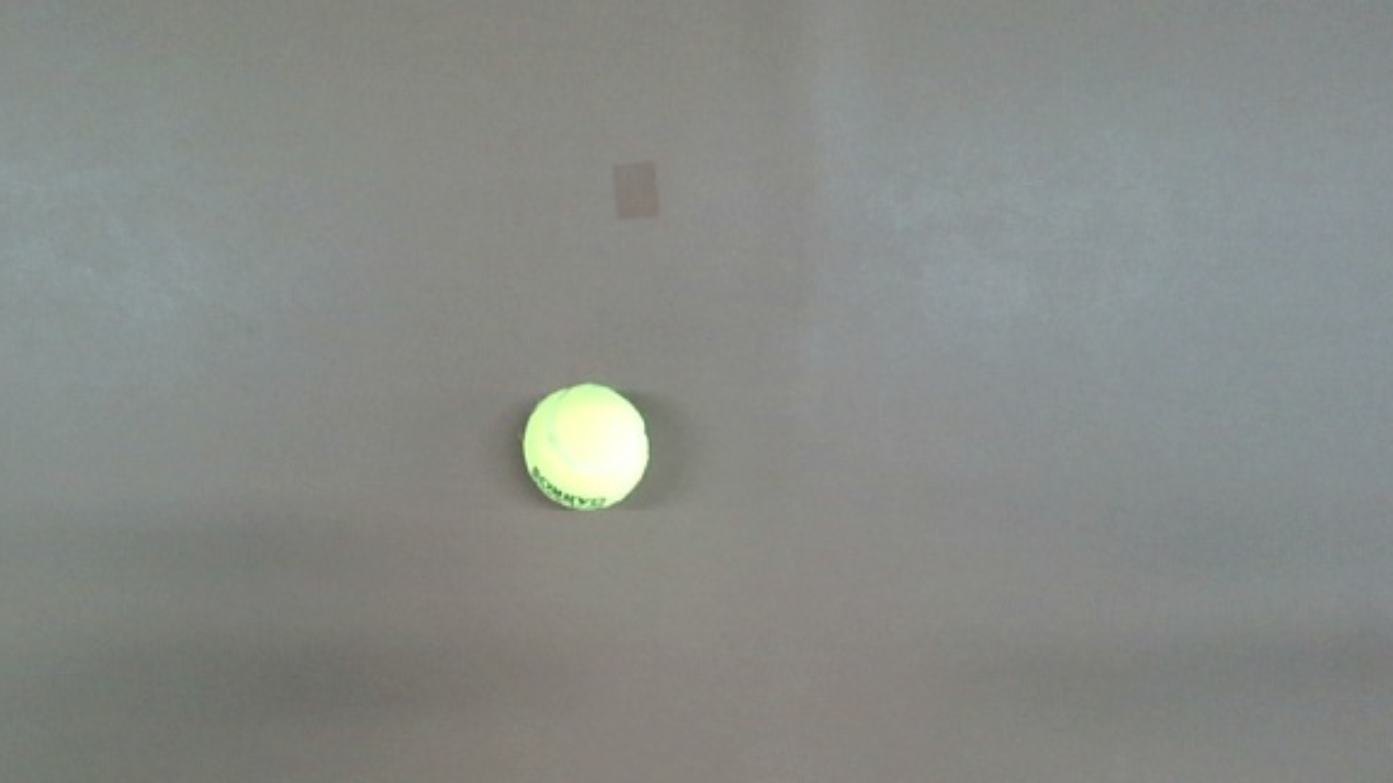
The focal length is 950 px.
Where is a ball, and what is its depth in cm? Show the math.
Location: (584, 438)
Edge pixels: (523, 447), (647, 447)
Span in pixels = 647 − 523 = 124 px
Actual span ≈ 6.7 cm
Distance from the camera = focal length × actual span ÷ span in pixels = 950 × 6.7 ÷ 124 = 51.3 cm
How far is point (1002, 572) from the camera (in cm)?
55.6
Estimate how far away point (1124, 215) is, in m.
0.525
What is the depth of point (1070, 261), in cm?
52.9
